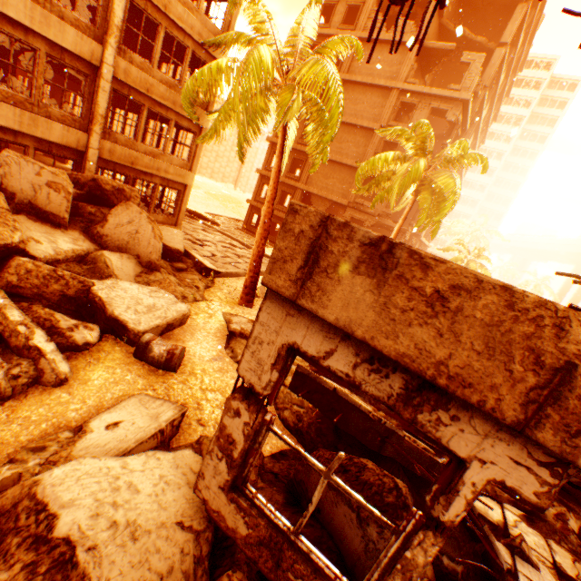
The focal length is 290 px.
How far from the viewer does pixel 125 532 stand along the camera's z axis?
2.56 meters

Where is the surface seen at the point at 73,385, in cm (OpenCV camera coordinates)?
(-360, 157, 482)

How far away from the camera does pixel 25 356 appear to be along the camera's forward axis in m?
4.69

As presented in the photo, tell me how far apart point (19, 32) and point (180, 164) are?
681cm

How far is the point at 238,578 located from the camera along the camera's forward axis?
1.91 m

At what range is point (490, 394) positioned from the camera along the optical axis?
1.59 meters

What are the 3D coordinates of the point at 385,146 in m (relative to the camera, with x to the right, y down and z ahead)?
(8.42, -12.78, 25.80)

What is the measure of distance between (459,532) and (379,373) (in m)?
4.14

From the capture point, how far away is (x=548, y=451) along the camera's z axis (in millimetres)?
1552

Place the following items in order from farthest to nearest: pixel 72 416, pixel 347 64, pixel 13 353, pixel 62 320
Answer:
1. pixel 347 64
2. pixel 62 320
3. pixel 13 353
4. pixel 72 416

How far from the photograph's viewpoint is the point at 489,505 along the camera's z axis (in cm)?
444

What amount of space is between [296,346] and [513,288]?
1.42 meters

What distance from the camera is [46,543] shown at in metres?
2.36

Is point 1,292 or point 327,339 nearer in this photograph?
point 327,339

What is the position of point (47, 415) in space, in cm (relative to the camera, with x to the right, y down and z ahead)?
(-358, 184, 428)

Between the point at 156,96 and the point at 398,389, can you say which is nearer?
the point at 398,389

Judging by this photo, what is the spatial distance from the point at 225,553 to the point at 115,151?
14.1 m

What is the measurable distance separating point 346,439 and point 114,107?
23.0 metres

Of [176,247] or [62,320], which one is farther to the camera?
[176,247]

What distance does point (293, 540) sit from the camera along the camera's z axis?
2488 mm

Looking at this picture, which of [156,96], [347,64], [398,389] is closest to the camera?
[398,389]

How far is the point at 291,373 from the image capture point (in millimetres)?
7020

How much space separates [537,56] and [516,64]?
1094 inches
